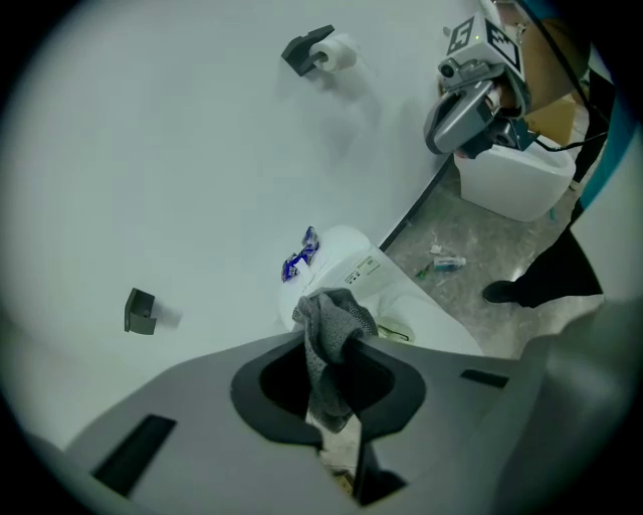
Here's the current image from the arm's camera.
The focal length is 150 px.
| the surface at (x=191, y=287) camera distance | 49.9 cm |
| greater camera distance (the surface at (x=367, y=159), the surface at (x=415, y=320)) | the surface at (x=367, y=159) |
| range to the surface at (x=390, y=153) | 62.2 cm |
| the surface at (x=274, y=234) depth | 57.8 cm |
| the surface at (x=371, y=168) camera depth | 62.2 cm |
